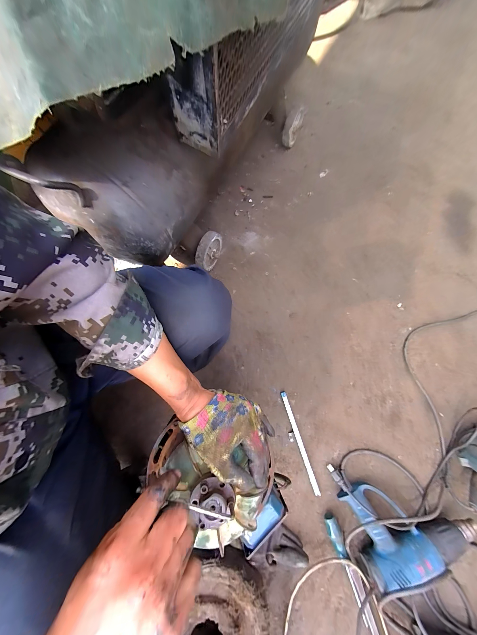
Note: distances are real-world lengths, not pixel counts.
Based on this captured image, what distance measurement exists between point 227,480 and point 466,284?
85.5 cm

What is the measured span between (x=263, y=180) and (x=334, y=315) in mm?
549

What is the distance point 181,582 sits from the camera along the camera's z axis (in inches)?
6.98

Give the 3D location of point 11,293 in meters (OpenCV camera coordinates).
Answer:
(-0.190, -0.020, 0.171)

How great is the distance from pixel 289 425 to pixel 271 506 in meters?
0.224

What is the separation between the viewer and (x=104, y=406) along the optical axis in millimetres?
563

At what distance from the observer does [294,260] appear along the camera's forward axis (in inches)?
26.04

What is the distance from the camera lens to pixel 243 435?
269mm

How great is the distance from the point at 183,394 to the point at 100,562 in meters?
0.154

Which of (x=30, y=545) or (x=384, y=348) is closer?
(x=30, y=545)

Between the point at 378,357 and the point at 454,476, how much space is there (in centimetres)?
33.3

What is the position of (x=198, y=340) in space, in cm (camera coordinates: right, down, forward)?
(-6.3, 3.6, 32.4)

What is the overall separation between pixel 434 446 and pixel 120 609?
727 mm

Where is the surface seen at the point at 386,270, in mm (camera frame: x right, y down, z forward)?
(463, -148, 644)

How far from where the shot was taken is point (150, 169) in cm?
35.8

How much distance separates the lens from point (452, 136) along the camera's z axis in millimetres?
696

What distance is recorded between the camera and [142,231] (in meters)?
0.376

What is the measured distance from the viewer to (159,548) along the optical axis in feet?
0.562

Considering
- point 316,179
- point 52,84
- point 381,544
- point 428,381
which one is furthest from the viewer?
point 316,179

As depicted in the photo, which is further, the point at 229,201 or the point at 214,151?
the point at 229,201

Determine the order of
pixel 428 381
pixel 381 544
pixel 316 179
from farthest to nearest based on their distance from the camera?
pixel 316 179
pixel 428 381
pixel 381 544

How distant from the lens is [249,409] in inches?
11.73
